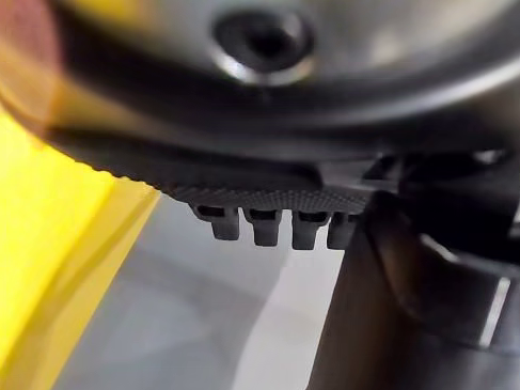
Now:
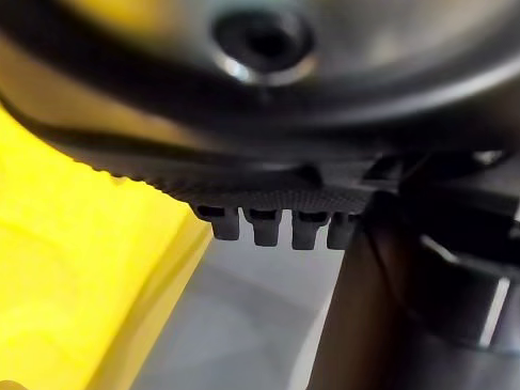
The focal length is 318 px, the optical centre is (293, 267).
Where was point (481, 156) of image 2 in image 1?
on the gripper
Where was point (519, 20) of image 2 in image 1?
on the gripper
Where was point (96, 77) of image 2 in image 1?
on the gripper
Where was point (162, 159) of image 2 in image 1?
on the gripper
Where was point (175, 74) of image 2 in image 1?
on the gripper
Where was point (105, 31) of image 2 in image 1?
on the gripper
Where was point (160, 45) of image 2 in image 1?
on the gripper
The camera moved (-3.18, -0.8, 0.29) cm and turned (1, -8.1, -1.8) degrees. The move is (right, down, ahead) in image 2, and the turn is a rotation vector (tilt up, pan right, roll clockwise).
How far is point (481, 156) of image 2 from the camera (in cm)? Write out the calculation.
In image 1: it moves with the camera, so can't triangulate
Depth: about 5.0 cm
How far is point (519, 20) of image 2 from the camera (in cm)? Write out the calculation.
In image 1: it moves with the camera, so can't triangulate
Depth: about 3.7 cm
